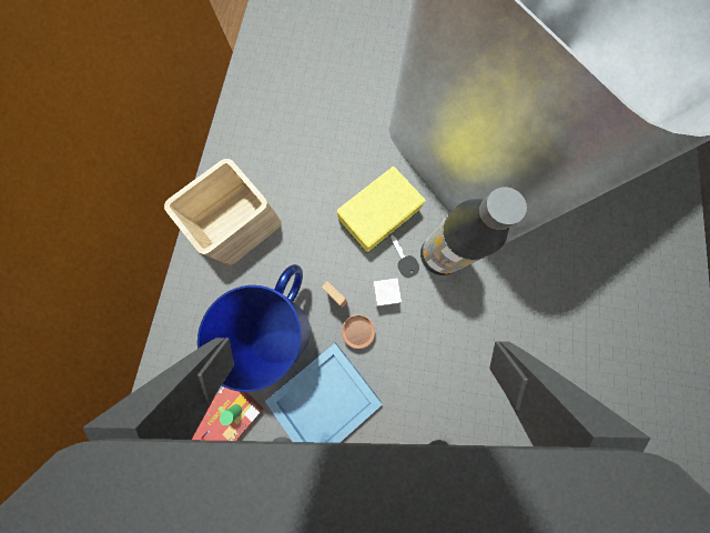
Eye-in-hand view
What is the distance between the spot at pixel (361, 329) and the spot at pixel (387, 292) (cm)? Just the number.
5.8
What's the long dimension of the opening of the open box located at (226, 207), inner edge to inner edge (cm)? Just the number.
8.2
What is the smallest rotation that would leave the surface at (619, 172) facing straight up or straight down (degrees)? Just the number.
90
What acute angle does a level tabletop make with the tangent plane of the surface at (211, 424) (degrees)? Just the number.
0
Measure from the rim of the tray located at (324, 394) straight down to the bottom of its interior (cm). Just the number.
0.8
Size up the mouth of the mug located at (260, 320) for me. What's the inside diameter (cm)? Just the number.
8.9
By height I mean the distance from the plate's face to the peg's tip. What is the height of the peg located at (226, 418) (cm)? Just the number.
2.3
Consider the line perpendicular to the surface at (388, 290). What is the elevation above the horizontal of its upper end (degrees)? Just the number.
90
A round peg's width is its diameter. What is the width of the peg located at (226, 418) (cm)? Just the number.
1.4
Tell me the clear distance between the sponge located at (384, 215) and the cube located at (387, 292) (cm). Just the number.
4.2
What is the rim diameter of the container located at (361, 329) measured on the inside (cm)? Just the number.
3.8
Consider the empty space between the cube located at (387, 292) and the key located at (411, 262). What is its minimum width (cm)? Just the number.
1.4
